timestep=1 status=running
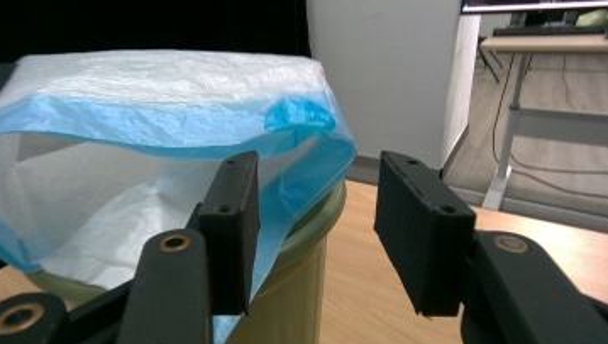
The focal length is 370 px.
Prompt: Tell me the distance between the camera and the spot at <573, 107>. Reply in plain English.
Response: Close to 2.902 m.

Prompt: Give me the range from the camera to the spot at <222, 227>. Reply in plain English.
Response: Close to 0.072 m.

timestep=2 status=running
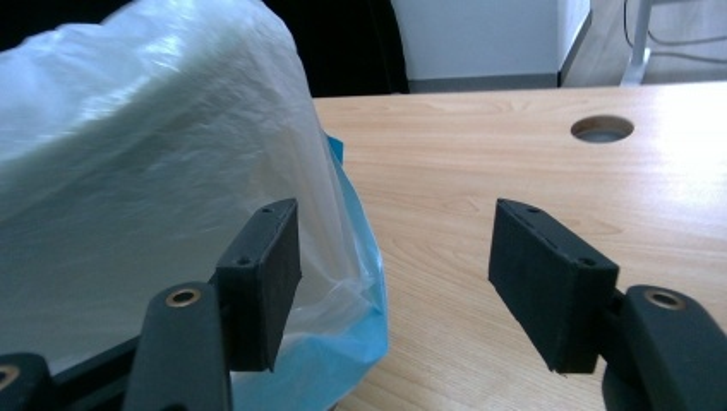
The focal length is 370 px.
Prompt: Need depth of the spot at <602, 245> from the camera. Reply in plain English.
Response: Roughly 0.246 m from the viewpoint.

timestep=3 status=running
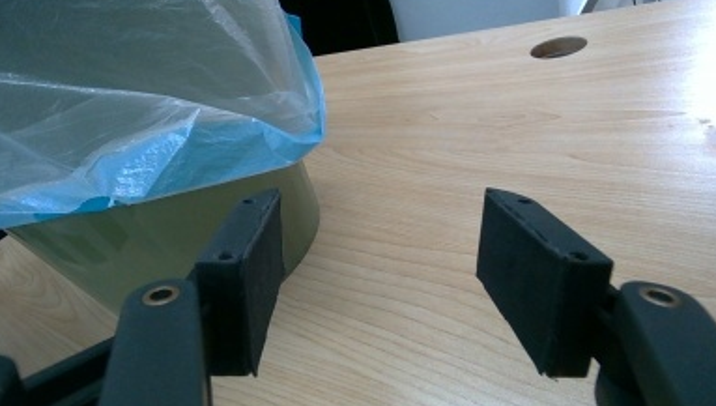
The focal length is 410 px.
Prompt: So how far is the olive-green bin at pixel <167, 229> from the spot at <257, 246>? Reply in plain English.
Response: It's about 0.135 m.

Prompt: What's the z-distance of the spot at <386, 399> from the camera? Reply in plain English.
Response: 0.179 m or so.

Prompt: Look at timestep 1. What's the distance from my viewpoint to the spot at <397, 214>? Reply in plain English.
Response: Looks like 0.097 m.

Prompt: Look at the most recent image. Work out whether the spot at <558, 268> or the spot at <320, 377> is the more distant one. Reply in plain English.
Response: My answer is the spot at <320, 377>.

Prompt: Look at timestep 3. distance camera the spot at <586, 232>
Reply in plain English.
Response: I'd say 0.212 m.

